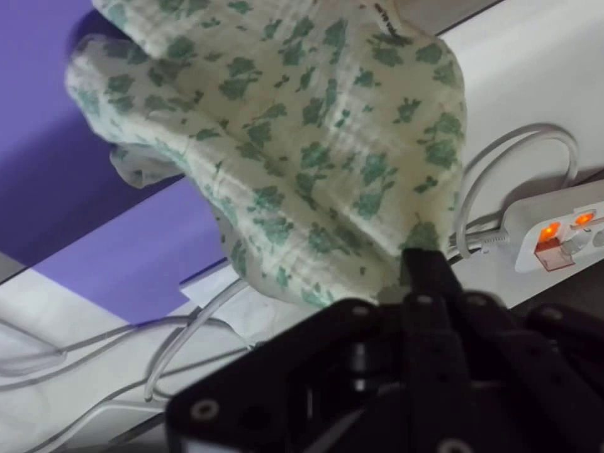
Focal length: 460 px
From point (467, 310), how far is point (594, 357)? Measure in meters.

around 0.031 m

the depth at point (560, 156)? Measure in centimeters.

around 45.3 cm

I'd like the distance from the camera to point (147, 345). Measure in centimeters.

around 48.5 cm

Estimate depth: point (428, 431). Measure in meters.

around 0.071 m

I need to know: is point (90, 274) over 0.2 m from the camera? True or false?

true

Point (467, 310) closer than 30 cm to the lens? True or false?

true

